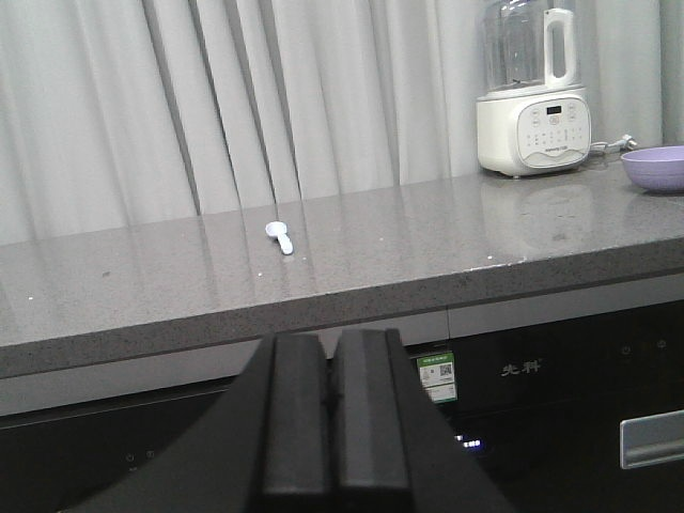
**Question:** What's the camera depth reading for the bowl at pixel (x=654, y=167)? [millimetres] Number only.
**Answer:** 781

**Question:** Can you estimate how far the spot at (x=670, y=28) is from the bowl at pixel (x=654, y=167)? [millimetres] Number only.
**Answer:** 640

**Question:** what is distance of the spot at (x=93, y=398) to the camera
[millimetres] Number only.
**Answer:** 632

